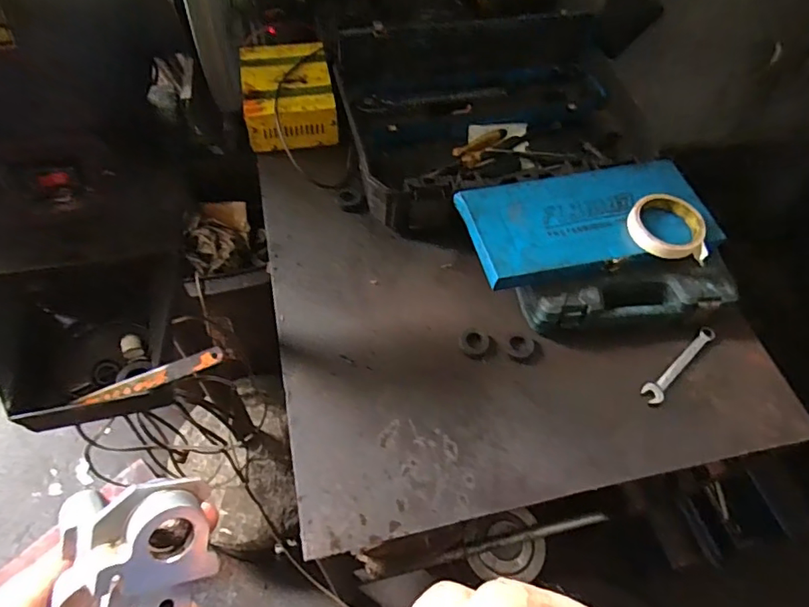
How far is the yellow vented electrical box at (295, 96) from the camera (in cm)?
86.1
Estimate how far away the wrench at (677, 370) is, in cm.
68.0
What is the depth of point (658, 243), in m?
0.66
